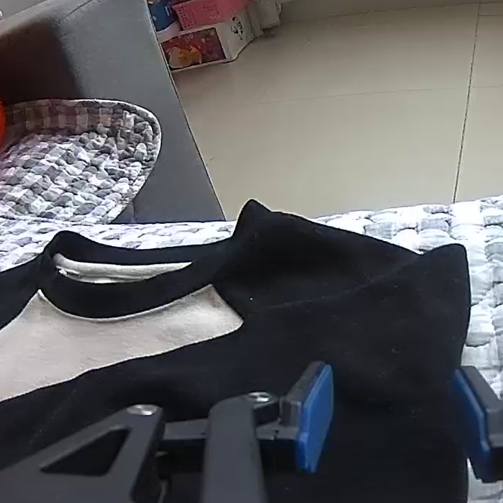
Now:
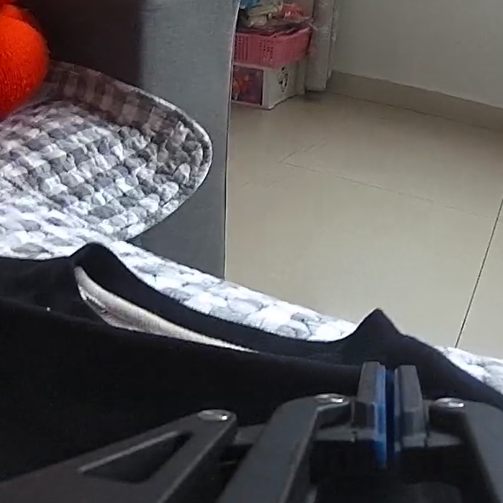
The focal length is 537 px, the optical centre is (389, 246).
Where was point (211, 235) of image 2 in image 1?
[200, 190]
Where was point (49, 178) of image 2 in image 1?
[34, 200]
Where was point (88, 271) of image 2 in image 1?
[65, 254]
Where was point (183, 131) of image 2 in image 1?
[130, 117]
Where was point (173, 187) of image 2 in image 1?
[136, 166]
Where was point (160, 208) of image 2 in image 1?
[131, 186]
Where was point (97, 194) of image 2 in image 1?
[76, 197]
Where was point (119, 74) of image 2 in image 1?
[63, 94]
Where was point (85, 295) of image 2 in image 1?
[65, 271]
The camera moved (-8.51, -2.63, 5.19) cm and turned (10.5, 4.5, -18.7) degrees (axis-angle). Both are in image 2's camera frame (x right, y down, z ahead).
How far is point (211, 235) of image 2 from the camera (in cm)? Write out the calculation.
In image 1: (200, 190)
Lens distortion: too large to triangulate
Depth by eye ≈ 73.0 cm
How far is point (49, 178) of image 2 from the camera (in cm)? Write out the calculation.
In image 1: (34, 200)
Lens distortion: too large to triangulate
Depth by eye ≈ 39.9 cm
